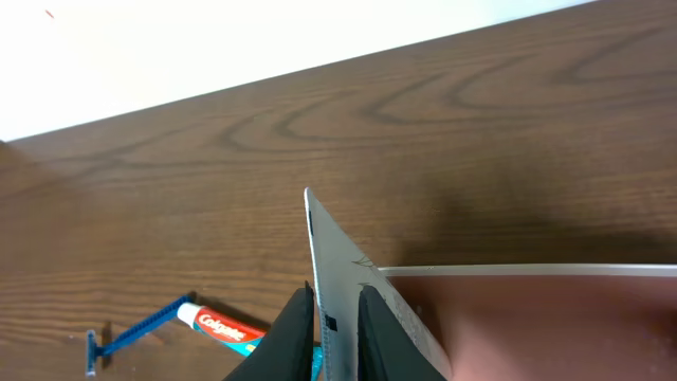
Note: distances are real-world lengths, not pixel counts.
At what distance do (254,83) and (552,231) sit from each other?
16.26 inches

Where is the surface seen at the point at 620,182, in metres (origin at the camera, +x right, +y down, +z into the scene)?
(0.229, -0.005, 0.273)

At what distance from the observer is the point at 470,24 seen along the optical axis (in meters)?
0.405

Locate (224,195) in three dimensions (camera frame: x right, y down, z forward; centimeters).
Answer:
(-13.0, 0.8, 40.2)

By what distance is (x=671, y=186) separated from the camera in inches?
10.23

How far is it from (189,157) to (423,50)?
331 millimetres

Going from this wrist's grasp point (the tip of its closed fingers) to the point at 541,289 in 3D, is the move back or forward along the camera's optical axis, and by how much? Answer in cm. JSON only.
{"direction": "forward", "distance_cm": 10.7}

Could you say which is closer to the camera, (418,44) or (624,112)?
(624,112)

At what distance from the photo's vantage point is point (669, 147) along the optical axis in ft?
0.900

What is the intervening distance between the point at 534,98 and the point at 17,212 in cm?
72.3

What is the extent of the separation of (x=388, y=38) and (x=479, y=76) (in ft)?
0.410

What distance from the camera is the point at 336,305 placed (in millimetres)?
91

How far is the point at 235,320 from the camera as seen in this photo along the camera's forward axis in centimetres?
30.3

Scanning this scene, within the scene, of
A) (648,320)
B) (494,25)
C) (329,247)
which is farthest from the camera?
(494,25)

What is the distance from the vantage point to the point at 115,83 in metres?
0.515

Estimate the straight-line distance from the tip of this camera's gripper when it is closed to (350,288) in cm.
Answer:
1.1

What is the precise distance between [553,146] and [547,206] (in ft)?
0.203

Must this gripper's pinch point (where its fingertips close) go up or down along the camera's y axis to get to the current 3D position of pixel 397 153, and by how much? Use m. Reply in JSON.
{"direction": "up", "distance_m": 0.071}

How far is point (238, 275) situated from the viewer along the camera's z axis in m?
0.340

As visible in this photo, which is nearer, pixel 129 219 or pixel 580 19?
pixel 580 19

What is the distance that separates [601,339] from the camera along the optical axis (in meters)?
0.226

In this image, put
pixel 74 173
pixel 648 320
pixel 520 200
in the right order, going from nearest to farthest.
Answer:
pixel 648 320 < pixel 520 200 < pixel 74 173

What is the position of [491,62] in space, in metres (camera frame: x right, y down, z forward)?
(0.173, -0.139, 0.377)

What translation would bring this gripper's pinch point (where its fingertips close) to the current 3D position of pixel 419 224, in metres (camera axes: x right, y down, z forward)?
(0.076, -0.002, 0.213)

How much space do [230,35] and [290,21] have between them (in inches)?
3.24

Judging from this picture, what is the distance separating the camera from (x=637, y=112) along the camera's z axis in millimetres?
297

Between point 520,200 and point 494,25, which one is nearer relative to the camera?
point 520,200
